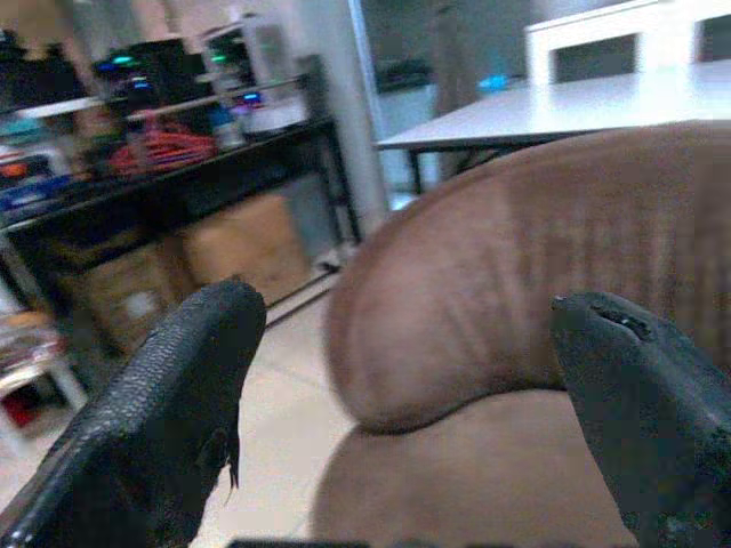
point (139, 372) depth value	0.065 m
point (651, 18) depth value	1.182 m
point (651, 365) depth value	0.070 m
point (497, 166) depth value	0.764 m
